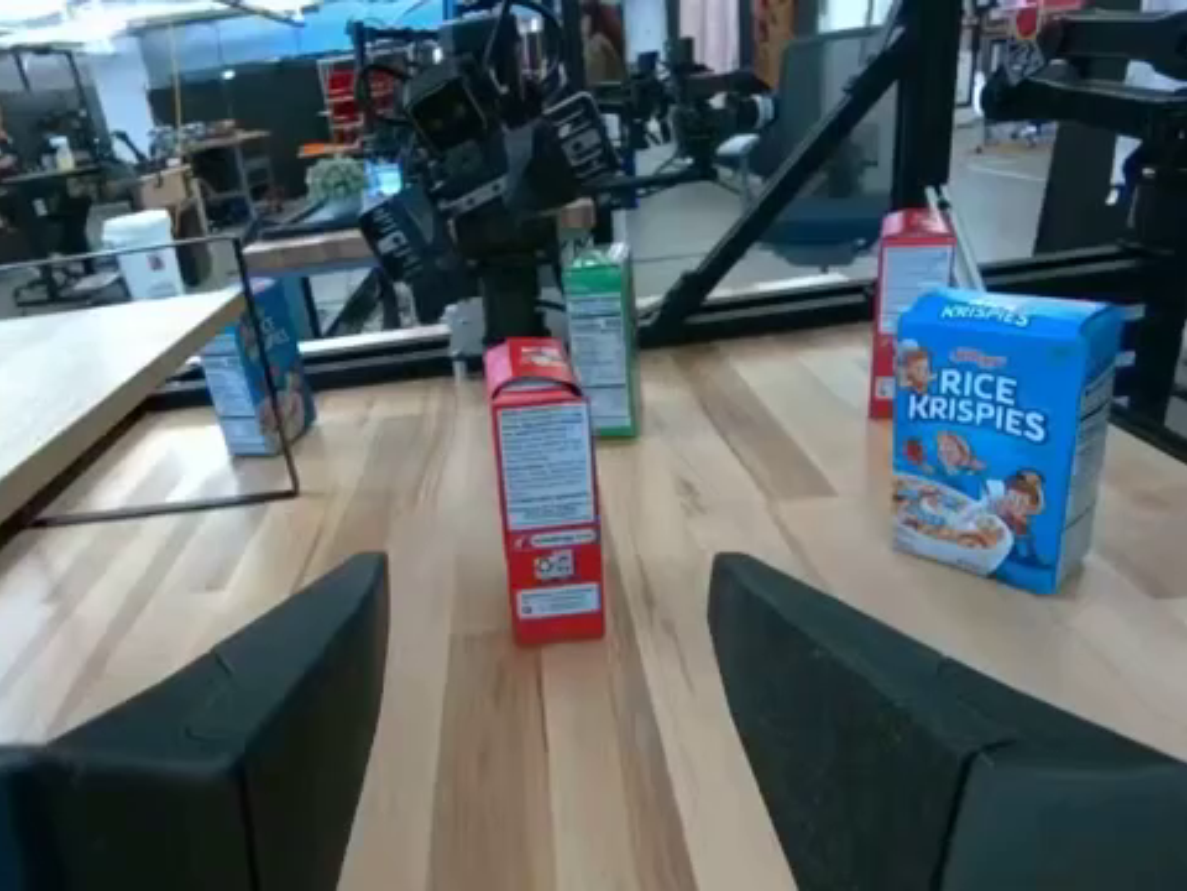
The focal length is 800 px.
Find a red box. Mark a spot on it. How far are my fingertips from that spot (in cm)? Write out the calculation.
Where the fingertips would meet: pixel (561, 592), depth ≈ 11.0 cm
Red box: pixel (535, 392), depth ≈ 32.5 cm
Forward = object depth - fingertip depth = 32.5 - 11.0 = 21.5 cm
Right of the fingertips ≈ 0.9 cm
Down from the fingertips ≈ -4.3 cm
Total distance = √(forward² + right² + down²) = √(21.5² + 0.9² + (-4.3)²) = 21.9 cm
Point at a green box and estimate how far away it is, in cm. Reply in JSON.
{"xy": [599, 300], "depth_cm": 53.1}
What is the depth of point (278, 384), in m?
0.620
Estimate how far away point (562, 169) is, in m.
0.524
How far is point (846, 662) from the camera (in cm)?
7.4
